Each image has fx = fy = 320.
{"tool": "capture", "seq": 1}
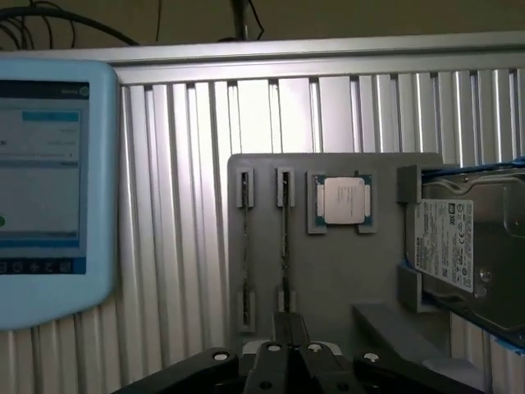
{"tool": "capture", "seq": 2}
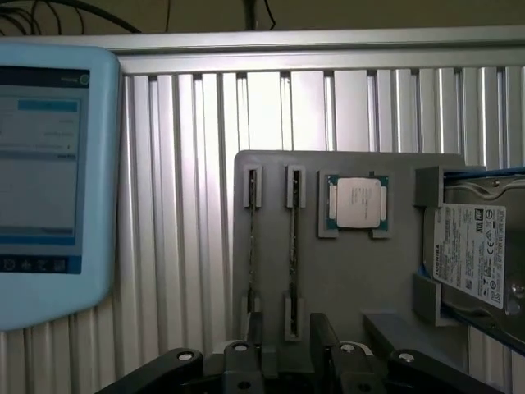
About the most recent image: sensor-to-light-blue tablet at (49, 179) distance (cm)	26.2
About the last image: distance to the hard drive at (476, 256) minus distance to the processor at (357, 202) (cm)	-6.2
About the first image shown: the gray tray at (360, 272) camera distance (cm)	30.8
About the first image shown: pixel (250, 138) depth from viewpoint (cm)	31.3
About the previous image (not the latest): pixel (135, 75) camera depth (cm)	31.1
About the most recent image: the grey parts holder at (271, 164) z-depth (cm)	28.6
